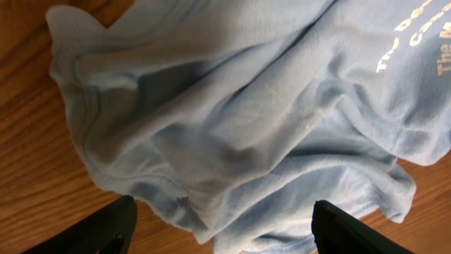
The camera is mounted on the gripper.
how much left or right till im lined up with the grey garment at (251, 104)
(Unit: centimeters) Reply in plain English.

Relative to the jaws, the side-to-side position of the grey garment is 1.7 cm right.

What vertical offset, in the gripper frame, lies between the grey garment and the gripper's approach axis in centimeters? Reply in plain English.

According to the wrist camera, the grey garment sits relative to the claw's center line at 2.0 cm up.

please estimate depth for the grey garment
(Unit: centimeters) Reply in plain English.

The camera sees the grey garment at a depth of 14.8 cm.

